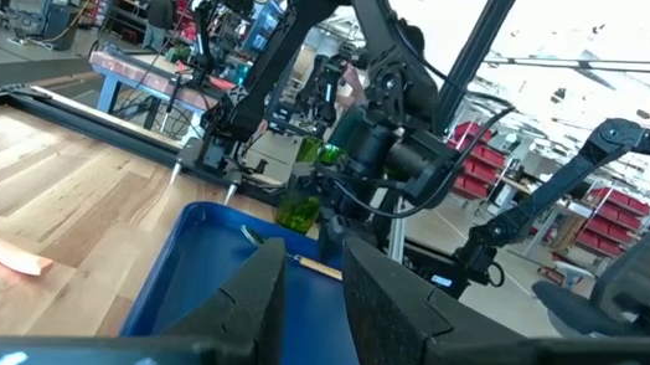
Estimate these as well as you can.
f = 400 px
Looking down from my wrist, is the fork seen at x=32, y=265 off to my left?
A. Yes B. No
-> A
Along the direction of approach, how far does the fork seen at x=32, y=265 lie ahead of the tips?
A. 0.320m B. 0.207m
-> B
